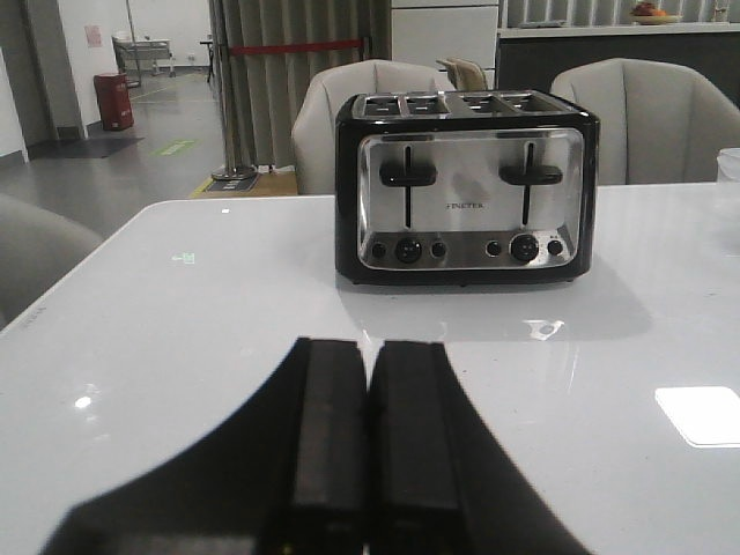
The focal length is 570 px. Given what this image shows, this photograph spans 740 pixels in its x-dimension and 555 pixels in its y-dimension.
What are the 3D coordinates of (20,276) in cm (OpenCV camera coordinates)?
(-41.1, 3.0, 67.0)

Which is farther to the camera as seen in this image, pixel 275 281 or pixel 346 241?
pixel 275 281

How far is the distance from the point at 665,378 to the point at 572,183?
0.198m

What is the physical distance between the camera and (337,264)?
1.965ft

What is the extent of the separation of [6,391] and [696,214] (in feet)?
2.732

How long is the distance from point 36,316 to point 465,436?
1.952 ft

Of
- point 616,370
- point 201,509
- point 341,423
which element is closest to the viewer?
point 201,509

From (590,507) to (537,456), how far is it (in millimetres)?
46

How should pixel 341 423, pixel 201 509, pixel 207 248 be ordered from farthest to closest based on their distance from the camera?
pixel 207 248 > pixel 341 423 > pixel 201 509

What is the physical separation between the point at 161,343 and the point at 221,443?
469 mm

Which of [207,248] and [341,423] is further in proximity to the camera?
[207,248]

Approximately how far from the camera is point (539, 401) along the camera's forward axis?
418mm

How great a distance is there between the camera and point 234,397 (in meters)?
0.434

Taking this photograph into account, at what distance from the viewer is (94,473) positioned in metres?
0.364

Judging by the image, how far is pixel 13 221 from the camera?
68.1 cm

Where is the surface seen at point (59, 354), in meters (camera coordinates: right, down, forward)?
(-0.272, 0.090, 0.499)

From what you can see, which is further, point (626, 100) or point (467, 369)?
point (626, 100)

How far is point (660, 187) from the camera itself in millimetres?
915

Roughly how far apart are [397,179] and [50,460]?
0.351 metres

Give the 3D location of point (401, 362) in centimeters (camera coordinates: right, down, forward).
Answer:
(0.6, 2.1, 10.5)

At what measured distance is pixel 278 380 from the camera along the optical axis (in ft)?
0.319

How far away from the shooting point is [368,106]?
0.656 metres

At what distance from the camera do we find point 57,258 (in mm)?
703
